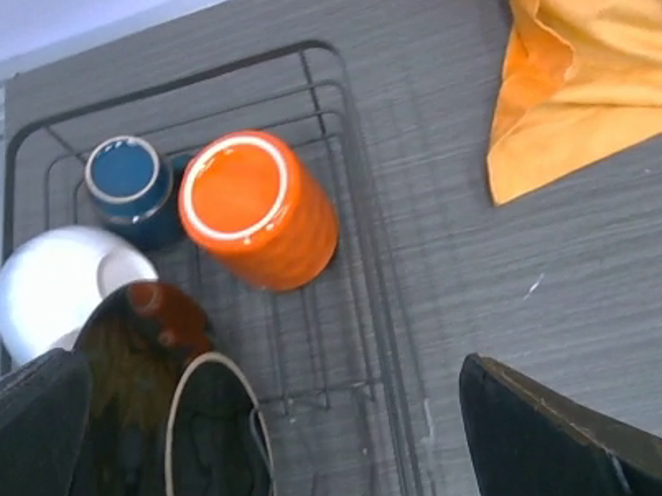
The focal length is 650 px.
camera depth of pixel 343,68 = 21.3 inches
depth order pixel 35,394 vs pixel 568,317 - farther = pixel 568,317
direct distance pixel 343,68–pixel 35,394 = 18.4 inches
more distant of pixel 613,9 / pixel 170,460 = pixel 613,9
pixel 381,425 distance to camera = 17.3 inches
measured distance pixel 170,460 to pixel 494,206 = 11.7 inches
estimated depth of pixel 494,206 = 18.7 inches
